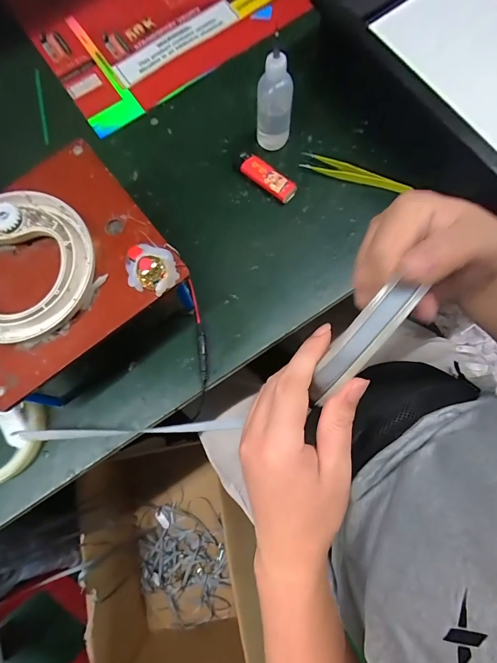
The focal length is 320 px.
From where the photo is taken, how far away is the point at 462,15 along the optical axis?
0.518 m

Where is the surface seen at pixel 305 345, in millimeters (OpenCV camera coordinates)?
(37, 13, 221)

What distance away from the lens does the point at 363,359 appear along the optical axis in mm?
201

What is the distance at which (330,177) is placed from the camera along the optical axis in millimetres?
428

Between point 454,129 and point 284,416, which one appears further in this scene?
point 454,129

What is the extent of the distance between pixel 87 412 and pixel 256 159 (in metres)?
0.350

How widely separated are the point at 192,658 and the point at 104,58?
3.995 feet

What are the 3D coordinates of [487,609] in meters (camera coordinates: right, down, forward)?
(0.133, 0.157, 0.165)

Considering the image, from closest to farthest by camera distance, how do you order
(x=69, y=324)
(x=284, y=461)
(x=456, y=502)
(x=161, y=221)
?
(x=284, y=461) → (x=456, y=502) → (x=69, y=324) → (x=161, y=221)

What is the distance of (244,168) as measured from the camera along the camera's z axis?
0.417 metres

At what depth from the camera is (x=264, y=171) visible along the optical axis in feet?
1.360

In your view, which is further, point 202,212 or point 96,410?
point 202,212

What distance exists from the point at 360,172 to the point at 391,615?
0.435 m

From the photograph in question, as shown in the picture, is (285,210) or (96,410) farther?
(285,210)

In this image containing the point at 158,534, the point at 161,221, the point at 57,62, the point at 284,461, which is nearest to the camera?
the point at 284,461

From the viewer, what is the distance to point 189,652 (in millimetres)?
719

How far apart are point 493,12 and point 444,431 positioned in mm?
543

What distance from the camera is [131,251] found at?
0.949ft

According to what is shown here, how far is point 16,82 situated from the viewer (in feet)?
1.647

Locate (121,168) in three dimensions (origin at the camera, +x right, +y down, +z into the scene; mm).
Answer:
(-159, -192, 430)

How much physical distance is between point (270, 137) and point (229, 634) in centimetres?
114.8

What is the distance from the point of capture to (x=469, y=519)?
216 millimetres

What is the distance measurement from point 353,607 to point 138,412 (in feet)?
0.988
